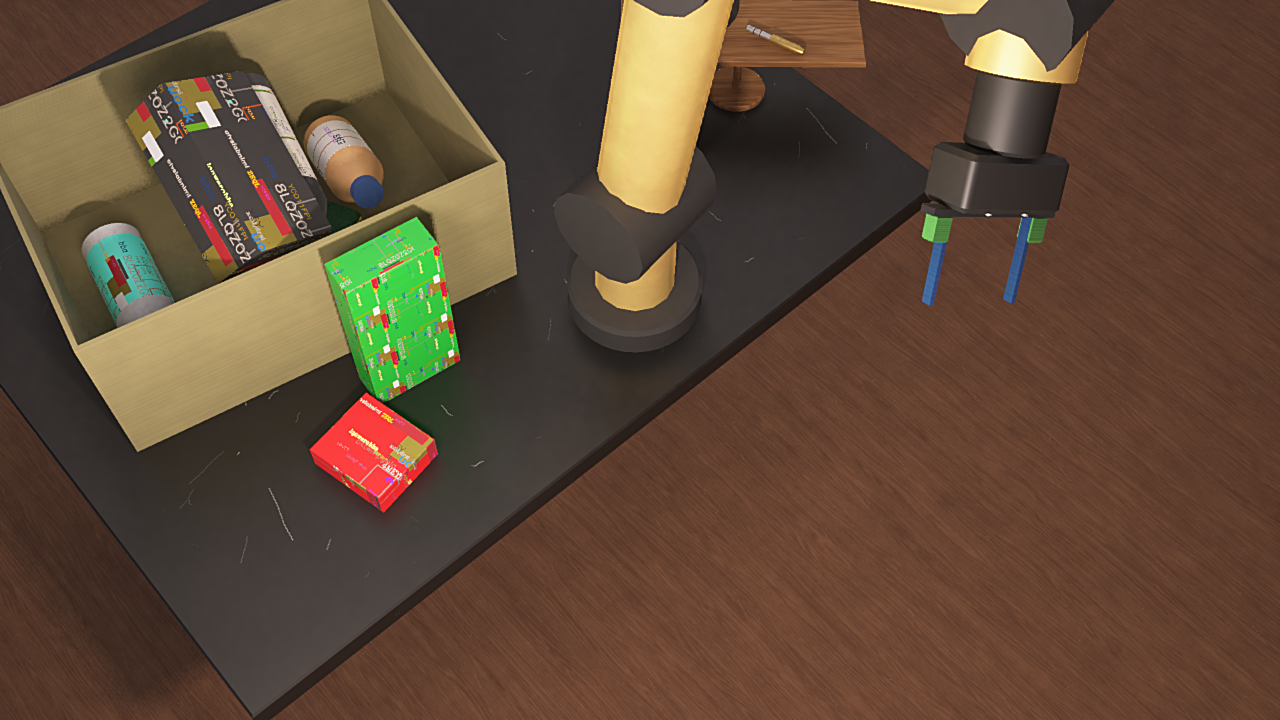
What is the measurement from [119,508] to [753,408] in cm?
104.6

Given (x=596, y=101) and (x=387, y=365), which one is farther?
(x=596, y=101)

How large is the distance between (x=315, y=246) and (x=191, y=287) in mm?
247

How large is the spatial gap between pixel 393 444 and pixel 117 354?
24.8 cm

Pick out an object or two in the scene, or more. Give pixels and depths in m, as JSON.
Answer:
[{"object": "plug", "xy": [777, 40], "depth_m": 1.390}]

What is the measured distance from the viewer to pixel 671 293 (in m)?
1.291

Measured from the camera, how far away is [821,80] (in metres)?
2.394

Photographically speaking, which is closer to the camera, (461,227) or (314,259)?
(314,259)

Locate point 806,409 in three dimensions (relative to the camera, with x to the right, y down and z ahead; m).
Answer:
(0.254, 0.076, 2.019)

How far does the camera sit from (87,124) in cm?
129.3

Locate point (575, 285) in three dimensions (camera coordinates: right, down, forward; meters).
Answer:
(-0.063, -0.073, 1.295)

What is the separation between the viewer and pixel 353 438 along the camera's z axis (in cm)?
120.7

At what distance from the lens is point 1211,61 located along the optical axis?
7.985ft

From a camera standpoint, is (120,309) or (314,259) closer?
(314,259)

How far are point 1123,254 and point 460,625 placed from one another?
123.4 centimetres

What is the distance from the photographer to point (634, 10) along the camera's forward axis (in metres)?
0.955

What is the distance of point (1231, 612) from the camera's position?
6.069ft

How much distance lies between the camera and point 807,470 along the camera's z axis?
77.25 inches
